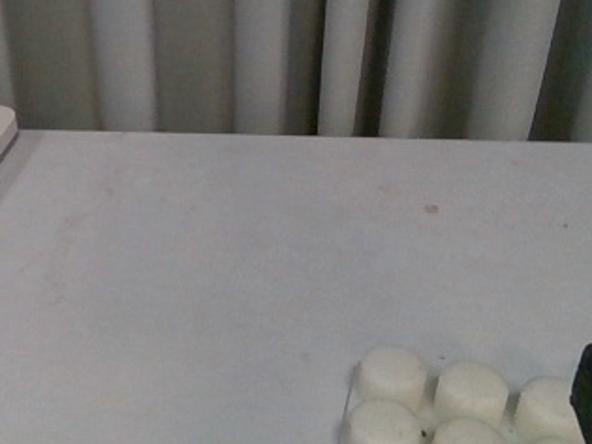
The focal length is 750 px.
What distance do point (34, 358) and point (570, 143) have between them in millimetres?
425

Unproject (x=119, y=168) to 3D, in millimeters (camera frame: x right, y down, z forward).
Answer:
(-118, -36, 489)

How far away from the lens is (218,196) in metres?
0.47

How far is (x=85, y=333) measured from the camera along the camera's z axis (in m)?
0.35

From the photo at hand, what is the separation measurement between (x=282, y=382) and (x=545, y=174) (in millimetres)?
262

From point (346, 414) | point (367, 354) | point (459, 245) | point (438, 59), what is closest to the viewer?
point (346, 414)

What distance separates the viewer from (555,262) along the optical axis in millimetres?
429

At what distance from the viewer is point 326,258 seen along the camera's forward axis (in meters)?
0.42

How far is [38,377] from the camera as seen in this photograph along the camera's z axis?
32.6 centimetres

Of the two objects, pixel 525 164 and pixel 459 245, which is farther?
pixel 525 164

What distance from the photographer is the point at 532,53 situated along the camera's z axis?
1.749 feet

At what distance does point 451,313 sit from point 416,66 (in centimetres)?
22.1

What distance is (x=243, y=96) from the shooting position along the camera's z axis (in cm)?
57.2

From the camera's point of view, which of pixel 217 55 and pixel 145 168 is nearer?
pixel 145 168

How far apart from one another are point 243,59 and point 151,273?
22.2cm

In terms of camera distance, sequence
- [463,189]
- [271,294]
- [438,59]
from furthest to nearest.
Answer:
[438,59] → [463,189] → [271,294]

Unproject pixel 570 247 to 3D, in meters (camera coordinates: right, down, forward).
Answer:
(0.151, 0.014, 0.442)

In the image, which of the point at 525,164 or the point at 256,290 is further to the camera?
the point at 525,164

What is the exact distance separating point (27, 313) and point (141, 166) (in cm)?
15.9

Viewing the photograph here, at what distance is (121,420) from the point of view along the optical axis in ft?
1.02

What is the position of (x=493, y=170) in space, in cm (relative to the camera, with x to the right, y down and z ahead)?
(12.7, -3.4, 51.0)

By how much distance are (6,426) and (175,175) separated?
0.22m

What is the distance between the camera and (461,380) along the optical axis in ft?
1.08
